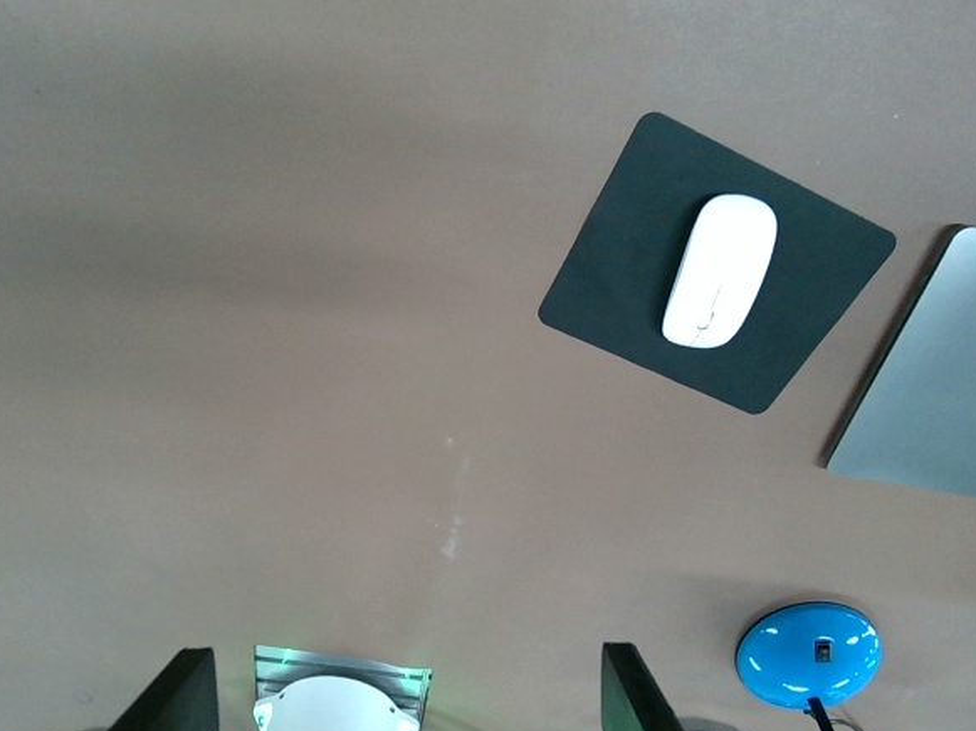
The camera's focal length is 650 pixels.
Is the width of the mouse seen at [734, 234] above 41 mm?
yep
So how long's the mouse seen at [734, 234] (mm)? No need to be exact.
108 mm
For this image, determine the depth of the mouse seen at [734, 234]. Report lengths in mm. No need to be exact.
433 mm
